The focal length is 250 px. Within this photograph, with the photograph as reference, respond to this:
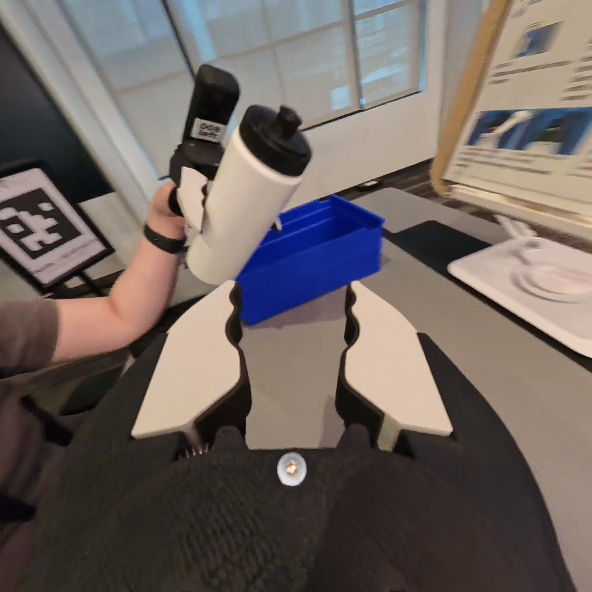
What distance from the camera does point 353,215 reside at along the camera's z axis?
0.493 metres

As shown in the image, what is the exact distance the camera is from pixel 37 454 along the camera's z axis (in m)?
0.360

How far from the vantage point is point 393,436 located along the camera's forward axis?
0.063 metres

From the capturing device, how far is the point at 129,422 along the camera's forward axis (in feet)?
0.205

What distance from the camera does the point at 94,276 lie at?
275.9cm

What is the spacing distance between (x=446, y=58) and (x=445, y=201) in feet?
5.388

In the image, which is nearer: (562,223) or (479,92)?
(562,223)

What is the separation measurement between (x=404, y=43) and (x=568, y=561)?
12.041 feet

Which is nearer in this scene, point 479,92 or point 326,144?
point 479,92

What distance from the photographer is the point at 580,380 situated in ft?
0.817

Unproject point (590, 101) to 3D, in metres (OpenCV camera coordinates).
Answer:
(0.255, -0.168, 0.215)

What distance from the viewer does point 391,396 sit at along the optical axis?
0.226ft

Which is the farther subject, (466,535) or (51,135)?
(51,135)

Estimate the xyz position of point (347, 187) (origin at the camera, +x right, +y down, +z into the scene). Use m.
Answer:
(0.623, -1.308, 2.998)

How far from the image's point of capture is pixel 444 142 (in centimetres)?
35.8

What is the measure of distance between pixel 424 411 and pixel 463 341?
0.307 metres

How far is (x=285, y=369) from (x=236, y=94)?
0.340 metres
